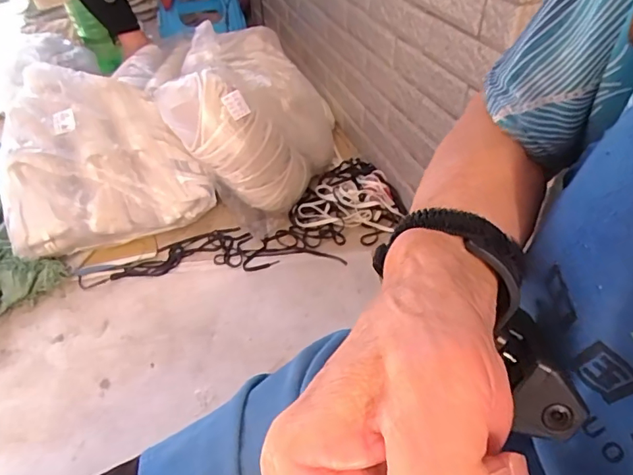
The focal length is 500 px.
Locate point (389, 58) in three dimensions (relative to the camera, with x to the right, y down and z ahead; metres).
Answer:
(0.144, -0.353, 0.993)

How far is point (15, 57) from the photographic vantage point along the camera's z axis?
1380mm

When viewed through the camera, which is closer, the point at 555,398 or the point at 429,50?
the point at 555,398

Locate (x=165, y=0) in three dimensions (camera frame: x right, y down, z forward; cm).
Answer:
(-58.5, -91.1, 192.4)

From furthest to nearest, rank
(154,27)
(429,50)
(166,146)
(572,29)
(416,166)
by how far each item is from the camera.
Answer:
(154,27), (166,146), (416,166), (429,50), (572,29)

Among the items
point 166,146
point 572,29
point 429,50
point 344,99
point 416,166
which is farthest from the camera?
point 344,99

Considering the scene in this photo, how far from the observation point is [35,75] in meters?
1.085

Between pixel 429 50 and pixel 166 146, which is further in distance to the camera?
pixel 166 146

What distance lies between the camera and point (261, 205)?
1057 mm

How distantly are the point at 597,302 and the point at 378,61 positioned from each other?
930 mm

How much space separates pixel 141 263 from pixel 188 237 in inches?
4.83

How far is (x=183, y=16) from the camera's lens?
7.457 ft

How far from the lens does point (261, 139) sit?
1.009 m

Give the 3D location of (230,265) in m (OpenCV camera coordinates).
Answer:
(-0.172, 0.057, 0.991)

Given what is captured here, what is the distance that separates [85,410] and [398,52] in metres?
0.821

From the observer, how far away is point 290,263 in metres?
0.991

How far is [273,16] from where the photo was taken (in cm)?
195.4

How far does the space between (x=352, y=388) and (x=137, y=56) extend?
1483mm

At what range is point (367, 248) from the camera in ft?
3.315

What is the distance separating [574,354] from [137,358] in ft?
2.473

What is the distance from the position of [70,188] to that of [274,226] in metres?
0.424

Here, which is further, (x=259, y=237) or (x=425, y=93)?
(x=259, y=237)

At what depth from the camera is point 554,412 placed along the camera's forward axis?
197 millimetres
